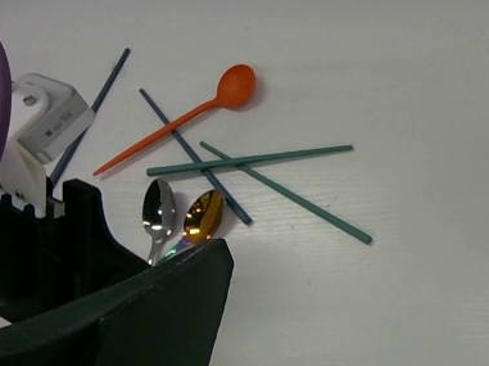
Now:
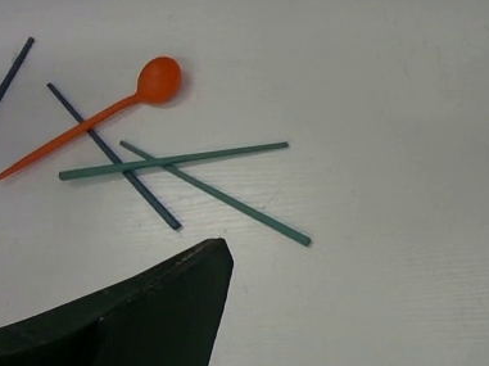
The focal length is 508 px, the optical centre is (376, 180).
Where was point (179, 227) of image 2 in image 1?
[250, 222]
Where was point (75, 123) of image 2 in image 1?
[161, 125]
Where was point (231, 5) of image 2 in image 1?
[303, 17]
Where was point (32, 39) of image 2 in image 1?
[128, 49]
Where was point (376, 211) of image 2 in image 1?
[436, 213]
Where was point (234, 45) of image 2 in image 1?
[305, 54]
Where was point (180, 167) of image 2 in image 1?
[252, 167]
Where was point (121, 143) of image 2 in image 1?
[201, 143]
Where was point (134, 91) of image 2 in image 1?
[213, 96]
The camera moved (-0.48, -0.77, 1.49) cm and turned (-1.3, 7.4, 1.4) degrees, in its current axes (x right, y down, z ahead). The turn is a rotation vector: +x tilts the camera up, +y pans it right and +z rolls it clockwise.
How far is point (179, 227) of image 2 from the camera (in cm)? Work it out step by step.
Match in image 1: (250, 222)
Lens distortion: small
Without the rotation = (250, 222) rotated by (1.3, -7.4, -1.4) degrees = (179, 216)
Shift in y = 216 - 227 = -11 px
Pixels from centre = 216 - 180 = 36 px
Depth = (focal length · move down - pixels from centre · move ahead) / shift = (508 · (-0.77) - 36 · 1.49) / (-11) = (-391.16 - 53.64) / (-11) = -444.8 / (-11) = 40.4 cm
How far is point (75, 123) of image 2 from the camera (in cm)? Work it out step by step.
Match in image 1: (161, 125)
Lens distortion: small
Without the rotation = (161, 125) rotated by (1.3, -7.4, -1.4) degrees = (76, 116)
Shift in y = 116 - 123 = -7 px, too small to triangulate
Estimated depth ≈ 43.8 cm
